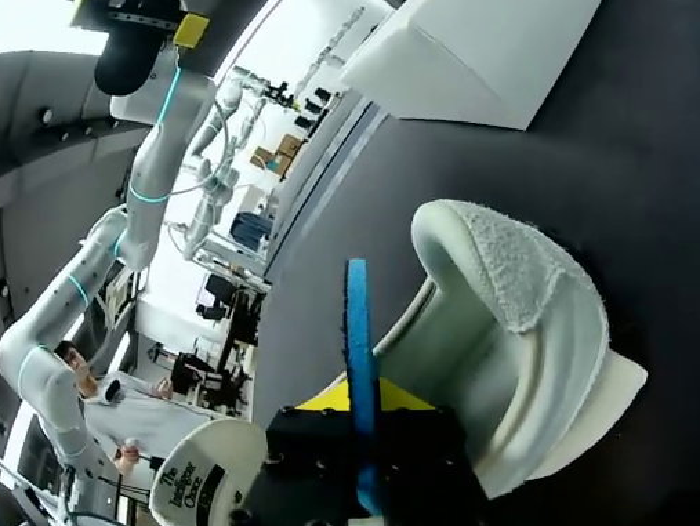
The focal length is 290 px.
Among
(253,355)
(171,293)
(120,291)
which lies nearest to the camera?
(253,355)

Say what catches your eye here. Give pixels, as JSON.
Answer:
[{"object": "insole", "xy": [358, 333]}, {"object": "shoe", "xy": [526, 319]}]

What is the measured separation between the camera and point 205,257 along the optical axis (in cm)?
187.4

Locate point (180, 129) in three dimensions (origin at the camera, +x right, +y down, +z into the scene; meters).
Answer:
(-0.275, -0.216, 0.373)

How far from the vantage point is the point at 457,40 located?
16.0 cm

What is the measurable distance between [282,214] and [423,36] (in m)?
1.421

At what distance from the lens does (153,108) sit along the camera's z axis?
0.320 metres

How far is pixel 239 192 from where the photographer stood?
13.779 ft

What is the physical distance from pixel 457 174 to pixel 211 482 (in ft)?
1.043

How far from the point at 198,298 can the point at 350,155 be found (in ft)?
16.558

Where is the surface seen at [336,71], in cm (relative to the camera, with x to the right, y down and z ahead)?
(-21.9, -253.2, 322.4)

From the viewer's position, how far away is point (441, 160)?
31.9 centimetres

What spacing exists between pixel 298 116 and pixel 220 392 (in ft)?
13.559

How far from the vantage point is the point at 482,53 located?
0.166 metres

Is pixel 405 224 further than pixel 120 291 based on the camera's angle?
No

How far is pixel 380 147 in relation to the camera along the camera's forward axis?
545mm

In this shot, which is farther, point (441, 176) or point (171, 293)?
point (171, 293)

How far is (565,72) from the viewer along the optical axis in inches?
6.90
